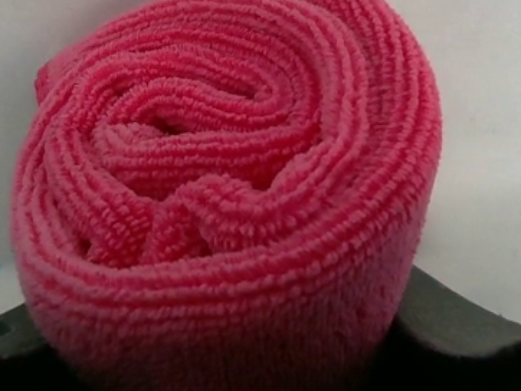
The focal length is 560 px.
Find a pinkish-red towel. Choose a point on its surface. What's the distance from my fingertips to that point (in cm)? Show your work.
Where the fingertips would meet: pixel (258, 210), depth: about 14.8 cm
Pinkish-red towel: pixel (228, 163), depth: about 7.5 cm
Ahead = object depth - fingertip depth = 7.5 - 14.8 = -7.3 cm
Right of the fingertips: about 0.0 cm
Down from the fingertips: about -1.8 cm
Straight-line distance = sqrt(ahead^2 + right^2 + down^2) = sqrt((-7.3)^2 + 0.0^2 + (-1.8)^2) = 7.5 cm
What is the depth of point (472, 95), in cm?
18.6
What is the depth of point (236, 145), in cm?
7.5
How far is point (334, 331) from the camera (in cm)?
6.7
